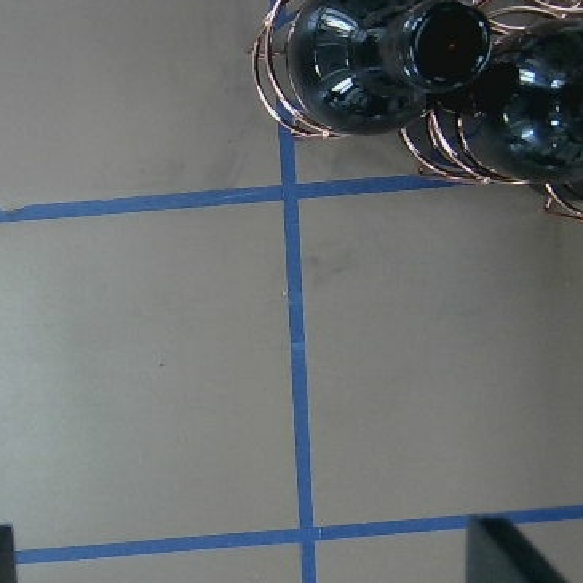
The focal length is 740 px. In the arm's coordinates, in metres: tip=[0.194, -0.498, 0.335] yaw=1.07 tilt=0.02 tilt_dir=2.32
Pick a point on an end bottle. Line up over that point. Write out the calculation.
End bottle: at (355, 50)
Spot straight below the gripper: (197, 313)
Offset right in the picture ≈ 0.061 m
Offset up in the picture ≈ 0.132 m
Picture right, in the arm's axes = (cos(yaw), sin(yaw)) = (cos(1.07), sin(1.07)) = (0.480, 0.877)
Picture up, in the arm's axes = (-sin(yaw), cos(yaw)) = (-0.877, 0.480)
Move = offset right × picture right + offset up × picture up = 0.061 × (0.480, 0.877) + 0.132 × (-0.877, 0.480) = (-0.086, 0.117) m
New position = tip + move = (0.194, -0.498) + (-0.086, 0.117) = (0.108, -0.381) m
Distance to move = √((-0.086)² + 0.117²) = 0.145 m
Lined up to begin with (within 0.02 m)? 0.145 ≥ 0.02, so no
